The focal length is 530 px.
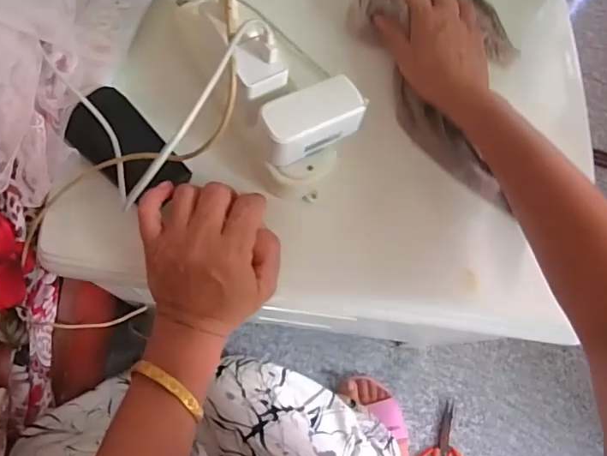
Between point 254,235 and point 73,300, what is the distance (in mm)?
314

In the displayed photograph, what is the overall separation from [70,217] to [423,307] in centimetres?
27.0

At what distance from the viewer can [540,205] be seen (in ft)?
1.057

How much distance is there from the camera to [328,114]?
33.9 centimetres

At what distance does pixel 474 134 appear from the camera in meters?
0.373

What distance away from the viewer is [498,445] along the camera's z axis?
841 millimetres

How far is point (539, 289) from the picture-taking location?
390 millimetres

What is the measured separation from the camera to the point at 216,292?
1.106 feet

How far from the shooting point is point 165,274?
13.29 inches

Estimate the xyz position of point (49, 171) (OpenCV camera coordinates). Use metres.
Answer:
(-0.187, -0.046, 0.358)

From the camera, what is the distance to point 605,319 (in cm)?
27.5

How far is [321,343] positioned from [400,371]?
0.146 m

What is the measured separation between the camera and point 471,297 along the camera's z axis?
38.3cm

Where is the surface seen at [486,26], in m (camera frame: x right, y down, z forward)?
(0.178, -0.194, 0.455)

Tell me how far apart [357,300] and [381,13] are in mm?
238

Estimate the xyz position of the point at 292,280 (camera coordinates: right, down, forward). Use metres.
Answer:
(-0.008, 0.037, 0.374)
